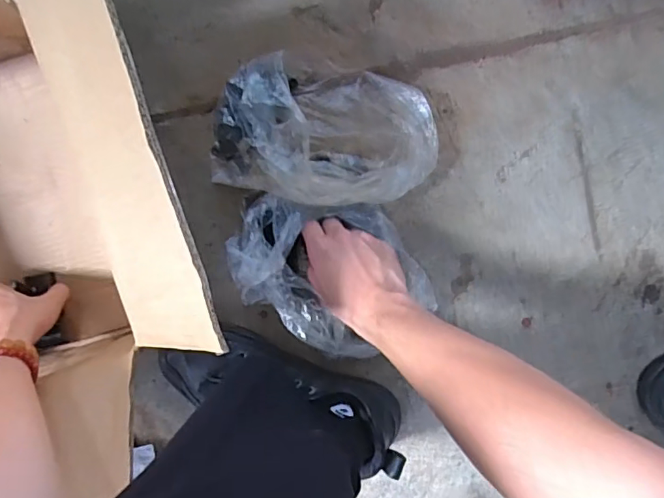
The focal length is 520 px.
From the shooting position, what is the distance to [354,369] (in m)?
0.588

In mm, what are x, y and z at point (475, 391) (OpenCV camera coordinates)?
(81, 81, 291)

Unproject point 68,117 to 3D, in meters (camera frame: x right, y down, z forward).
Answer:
(-0.210, -0.105, 0.411)

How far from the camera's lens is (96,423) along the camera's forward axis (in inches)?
16.17

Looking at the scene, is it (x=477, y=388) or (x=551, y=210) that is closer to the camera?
(x=477, y=388)

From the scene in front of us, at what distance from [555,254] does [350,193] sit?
251mm

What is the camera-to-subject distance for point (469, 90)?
56.9cm

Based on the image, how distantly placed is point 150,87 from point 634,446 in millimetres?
558

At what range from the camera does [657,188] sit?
0.582 m

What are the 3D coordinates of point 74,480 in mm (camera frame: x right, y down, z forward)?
(-194, 175, 389)

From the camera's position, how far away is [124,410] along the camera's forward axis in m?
0.409

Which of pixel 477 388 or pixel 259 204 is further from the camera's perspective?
pixel 259 204

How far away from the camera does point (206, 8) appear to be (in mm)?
551

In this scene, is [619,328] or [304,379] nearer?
[304,379]

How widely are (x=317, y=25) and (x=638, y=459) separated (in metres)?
0.500

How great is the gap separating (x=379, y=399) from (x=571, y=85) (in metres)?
0.405

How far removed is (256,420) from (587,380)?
1.346 feet

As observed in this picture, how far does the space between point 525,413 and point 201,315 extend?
21.1 cm

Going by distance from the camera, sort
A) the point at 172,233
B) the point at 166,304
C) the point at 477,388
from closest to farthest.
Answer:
the point at 477,388, the point at 172,233, the point at 166,304

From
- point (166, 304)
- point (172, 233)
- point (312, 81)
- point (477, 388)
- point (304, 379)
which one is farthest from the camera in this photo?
point (312, 81)

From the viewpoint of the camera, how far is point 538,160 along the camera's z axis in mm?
574

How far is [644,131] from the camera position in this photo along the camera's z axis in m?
0.580

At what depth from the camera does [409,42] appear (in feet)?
1.845
